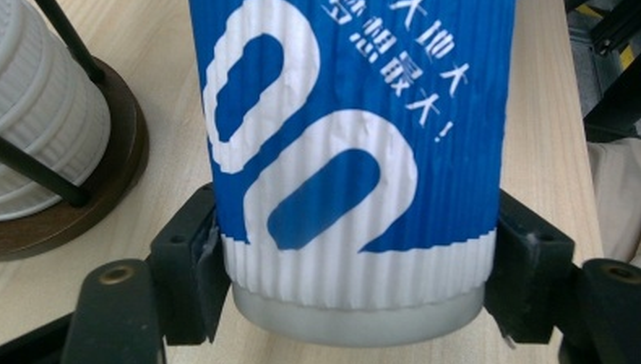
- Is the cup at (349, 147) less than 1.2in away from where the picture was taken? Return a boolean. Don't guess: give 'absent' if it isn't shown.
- false
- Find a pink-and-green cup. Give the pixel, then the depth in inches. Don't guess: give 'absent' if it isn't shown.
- absent
